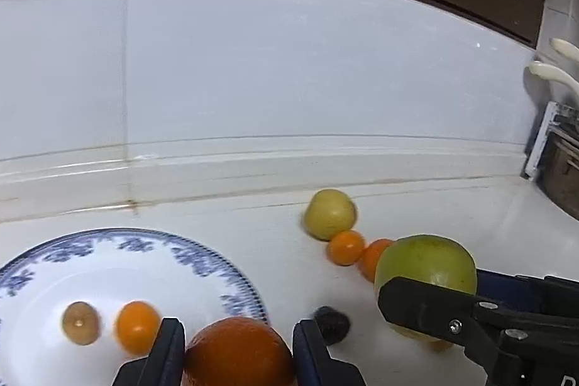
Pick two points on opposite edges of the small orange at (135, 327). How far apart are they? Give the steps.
Real size ≈ 3.3 cm
Endpoints: (126, 351), (146, 302)
Apparent size = √((146 - 126)² + (351 - 302)²) = 53 px
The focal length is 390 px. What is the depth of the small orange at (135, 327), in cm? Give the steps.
Depth = focal length × real size / apparent size = 390 × 3.3 / 53 = 24.3 cm
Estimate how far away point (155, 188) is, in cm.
38.9
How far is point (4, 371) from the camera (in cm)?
20.3
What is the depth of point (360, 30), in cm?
37.0
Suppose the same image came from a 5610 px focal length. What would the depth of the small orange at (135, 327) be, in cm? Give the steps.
Depth = focal length × real size / apparent size = 5610 × 3.3 / 53 = 349.3 cm
